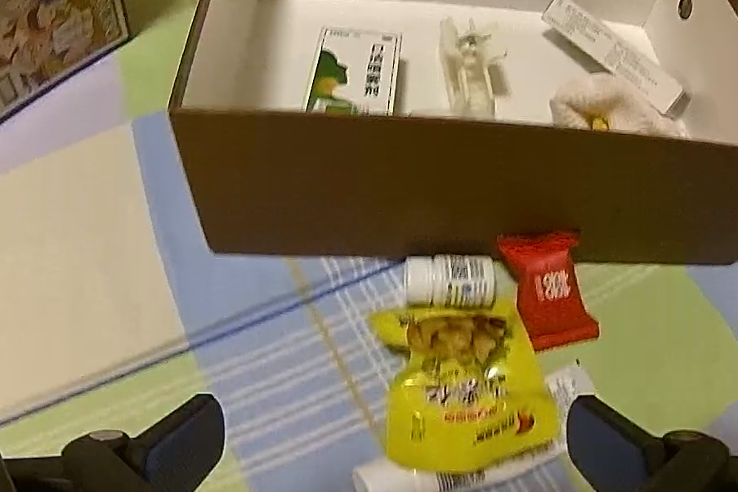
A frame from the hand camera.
Would a finger opening of 10 cm be too small for the yellow pouch? Yes or no?

no

To bring the soft white tube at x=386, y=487 to the red snack packet, should the robot move it toward the left or the right side of the image?

right

If someone slid the red snack packet over to the soft white tube, would it travel up or down in the frame?

down

When the red snack packet is moved to the yellow pouch, is the motion up or down in the image?

down

